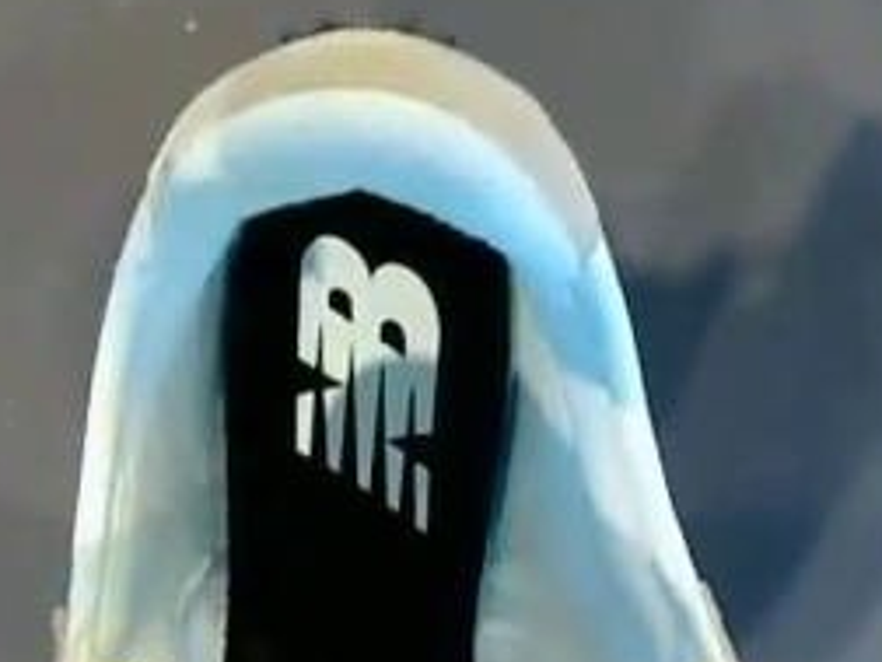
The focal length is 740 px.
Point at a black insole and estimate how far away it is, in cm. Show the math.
Pixel: (365, 576)
Endpoints: (228, 574), (483, 563)
Span in the image = √((483 - 228)² + (574 - 563)²) = 255 px
Physical span ≈ 5.6 cm
Depth = focal length · physical span / span in the image = 740 · 5.6 / 255 = 16.3 cm
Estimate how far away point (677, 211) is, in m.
0.190
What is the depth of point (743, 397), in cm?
20.0
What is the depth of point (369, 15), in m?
0.175
